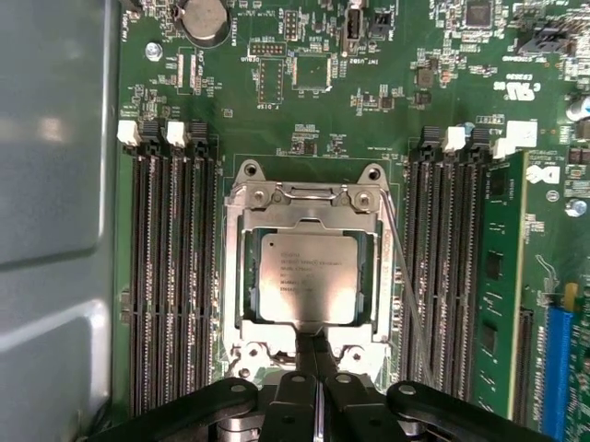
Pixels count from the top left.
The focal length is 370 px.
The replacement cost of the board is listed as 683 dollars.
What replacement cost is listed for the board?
The listed replacement cost is 683 dollars.
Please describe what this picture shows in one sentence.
The picture shows a black gripper reaching over a green computer motherboard with a processor in its central socket and memory slots on either side.
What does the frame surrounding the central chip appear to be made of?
Silvery metal
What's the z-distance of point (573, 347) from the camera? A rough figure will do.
about 16 cm
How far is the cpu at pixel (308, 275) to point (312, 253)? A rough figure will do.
about 1 cm
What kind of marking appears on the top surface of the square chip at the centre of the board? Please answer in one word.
Text
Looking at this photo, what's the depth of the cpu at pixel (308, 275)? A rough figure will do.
about 16 cm
